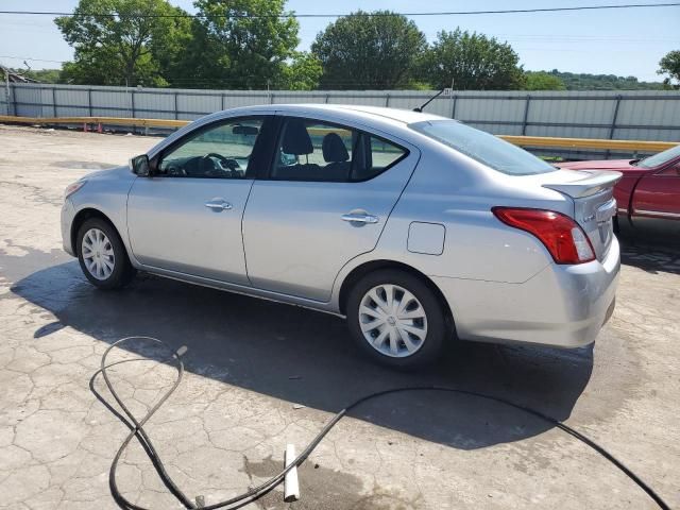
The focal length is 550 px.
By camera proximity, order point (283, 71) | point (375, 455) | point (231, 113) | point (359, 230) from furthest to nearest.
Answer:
point (283, 71), point (231, 113), point (359, 230), point (375, 455)

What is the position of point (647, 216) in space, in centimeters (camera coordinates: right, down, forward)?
(389, -49, 698)

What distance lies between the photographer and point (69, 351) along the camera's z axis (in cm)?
390

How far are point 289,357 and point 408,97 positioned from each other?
2298 cm

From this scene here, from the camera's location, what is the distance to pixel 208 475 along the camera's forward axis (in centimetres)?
265

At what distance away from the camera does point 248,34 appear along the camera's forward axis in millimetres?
51531

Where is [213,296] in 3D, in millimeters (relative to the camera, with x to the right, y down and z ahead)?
(-1181, 390, 5141)

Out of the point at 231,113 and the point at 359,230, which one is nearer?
the point at 359,230

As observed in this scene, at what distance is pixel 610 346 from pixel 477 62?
2623 inches

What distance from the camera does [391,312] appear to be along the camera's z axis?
3656 mm

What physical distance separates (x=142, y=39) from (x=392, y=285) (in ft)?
213

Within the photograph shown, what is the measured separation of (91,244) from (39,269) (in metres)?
1.14

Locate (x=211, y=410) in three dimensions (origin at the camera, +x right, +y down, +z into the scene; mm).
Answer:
(-745, 906, 3217)

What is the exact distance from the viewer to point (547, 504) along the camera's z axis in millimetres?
2514

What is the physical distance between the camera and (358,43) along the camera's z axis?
70.9m

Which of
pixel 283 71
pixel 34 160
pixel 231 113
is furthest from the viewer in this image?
pixel 283 71

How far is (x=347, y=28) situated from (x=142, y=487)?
74.8 metres

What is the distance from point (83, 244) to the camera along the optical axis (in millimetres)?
5098

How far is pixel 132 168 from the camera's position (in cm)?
475

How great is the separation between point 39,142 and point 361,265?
21727mm

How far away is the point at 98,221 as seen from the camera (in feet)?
16.3

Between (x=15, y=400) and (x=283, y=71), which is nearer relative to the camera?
(x=15, y=400)
